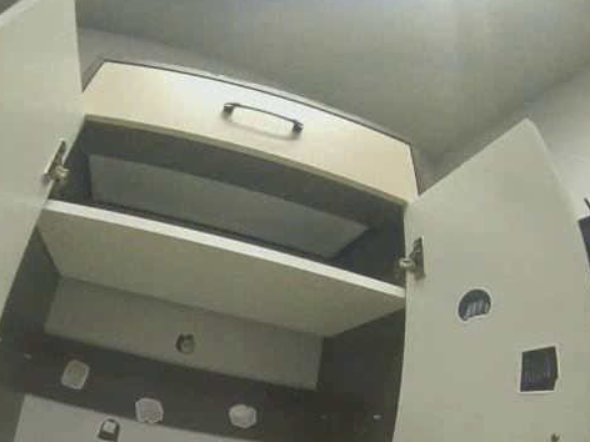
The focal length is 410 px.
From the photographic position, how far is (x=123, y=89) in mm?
516

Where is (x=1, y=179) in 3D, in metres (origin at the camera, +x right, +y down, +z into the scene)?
(-0.228, -0.052, 0.259)

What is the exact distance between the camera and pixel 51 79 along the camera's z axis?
0.307 m

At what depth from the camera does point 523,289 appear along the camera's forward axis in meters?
0.334

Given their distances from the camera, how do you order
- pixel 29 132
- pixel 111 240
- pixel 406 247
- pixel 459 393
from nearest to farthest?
pixel 29 132 → pixel 459 393 → pixel 111 240 → pixel 406 247

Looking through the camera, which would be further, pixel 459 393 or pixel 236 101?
pixel 236 101

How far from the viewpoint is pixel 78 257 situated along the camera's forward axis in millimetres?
491

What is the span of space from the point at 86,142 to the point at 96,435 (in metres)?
0.505

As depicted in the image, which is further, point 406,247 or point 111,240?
point 406,247

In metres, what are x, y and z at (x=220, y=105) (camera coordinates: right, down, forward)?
(-0.096, -0.195, 0.559)

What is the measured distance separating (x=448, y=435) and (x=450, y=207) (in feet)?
0.973

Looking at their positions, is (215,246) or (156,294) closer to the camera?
(215,246)

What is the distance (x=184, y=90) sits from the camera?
21.79 inches

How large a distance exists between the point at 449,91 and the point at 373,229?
1.307 meters

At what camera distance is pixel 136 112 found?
49.7cm

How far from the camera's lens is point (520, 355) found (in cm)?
30.4

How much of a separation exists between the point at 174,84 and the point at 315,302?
1.371ft

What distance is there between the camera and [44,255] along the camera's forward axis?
0.458m

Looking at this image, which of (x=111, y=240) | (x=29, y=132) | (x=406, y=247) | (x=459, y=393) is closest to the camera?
(x=29, y=132)

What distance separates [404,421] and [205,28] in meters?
1.767

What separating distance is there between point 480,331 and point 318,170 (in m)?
0.315

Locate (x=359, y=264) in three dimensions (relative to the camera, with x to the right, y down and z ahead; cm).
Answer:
(10.9, 7.7, 66.1)

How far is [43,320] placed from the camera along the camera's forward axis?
500 mm
